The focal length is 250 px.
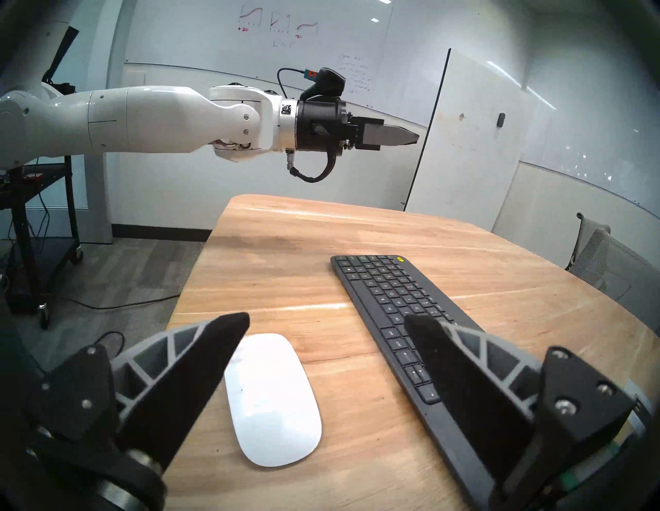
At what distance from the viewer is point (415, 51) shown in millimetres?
1789

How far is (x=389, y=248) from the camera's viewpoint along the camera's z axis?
0.518m

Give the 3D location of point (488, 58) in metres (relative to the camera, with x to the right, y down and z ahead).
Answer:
(1.557, -1.825, 1.982)

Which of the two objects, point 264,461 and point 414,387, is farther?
point 414,387

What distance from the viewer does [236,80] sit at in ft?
5.072

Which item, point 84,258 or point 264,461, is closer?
point 264,461

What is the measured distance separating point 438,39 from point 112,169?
269.3 cm

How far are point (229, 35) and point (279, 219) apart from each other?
1.657m

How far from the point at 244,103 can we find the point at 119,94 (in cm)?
15.2

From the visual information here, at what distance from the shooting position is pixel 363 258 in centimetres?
40.0

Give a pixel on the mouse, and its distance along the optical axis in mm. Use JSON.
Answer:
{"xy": [272, 400], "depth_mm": 161}

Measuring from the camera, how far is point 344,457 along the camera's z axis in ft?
0.481

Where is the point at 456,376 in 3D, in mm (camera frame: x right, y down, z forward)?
(43, 42, 77)

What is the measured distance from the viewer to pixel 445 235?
28.53 inches

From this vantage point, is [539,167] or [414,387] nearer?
[414,387]

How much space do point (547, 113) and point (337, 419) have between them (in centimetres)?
331.3

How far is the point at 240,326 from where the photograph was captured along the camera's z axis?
0.101 metres

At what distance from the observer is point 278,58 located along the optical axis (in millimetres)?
1559

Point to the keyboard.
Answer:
(400, 313)
